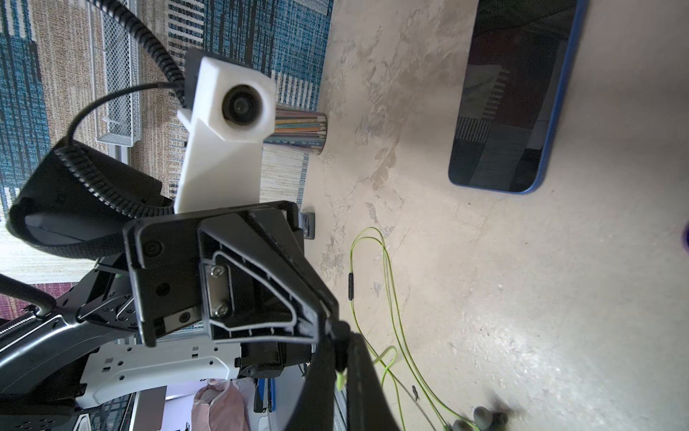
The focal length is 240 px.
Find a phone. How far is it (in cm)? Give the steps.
Position in the image: (527, 33)
Edge pixels: (464, 81), (563, 100)
Size in pixels = √((563 - 464)² + (100 - 81)²) = 101 px
Real size ≈ 7.4 cm
Depth = focal length · real size / size in pixels = 240 · 7.4 / 101 = 17.6 cm
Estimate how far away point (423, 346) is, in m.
0.243
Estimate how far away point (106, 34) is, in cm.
44.8
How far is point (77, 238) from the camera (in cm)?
16.9
